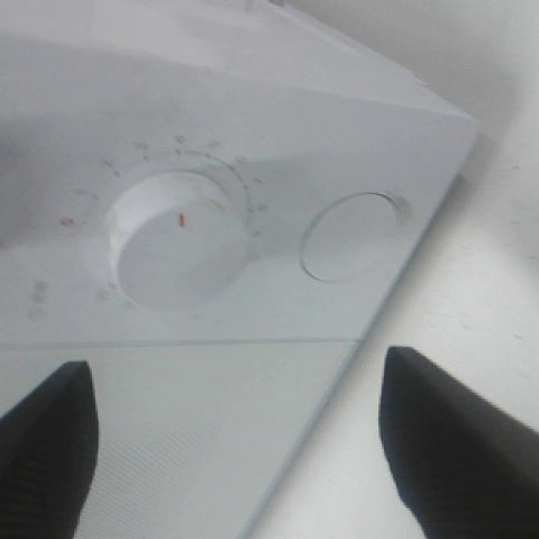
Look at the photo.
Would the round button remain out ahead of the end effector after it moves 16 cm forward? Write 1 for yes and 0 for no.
0
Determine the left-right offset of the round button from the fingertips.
right: 4.5 cm
